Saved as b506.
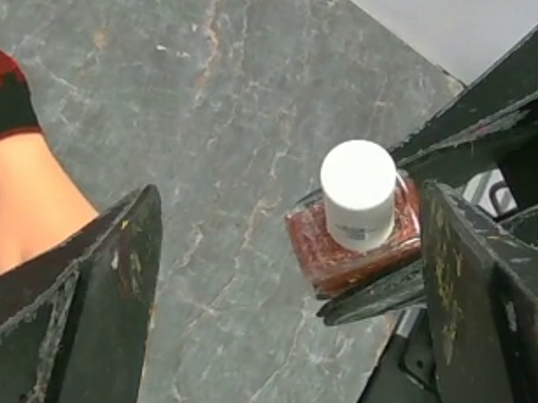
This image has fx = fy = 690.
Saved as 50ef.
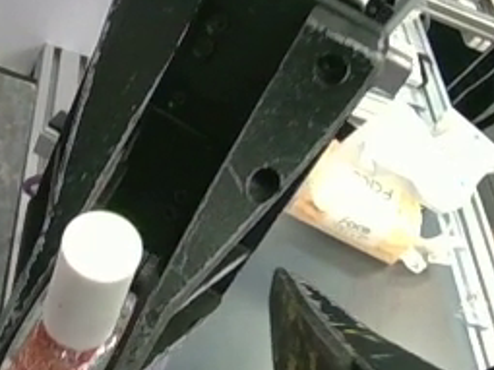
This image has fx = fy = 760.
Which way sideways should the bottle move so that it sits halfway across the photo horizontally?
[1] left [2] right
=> 2
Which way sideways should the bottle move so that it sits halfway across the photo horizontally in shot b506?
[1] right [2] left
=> 2
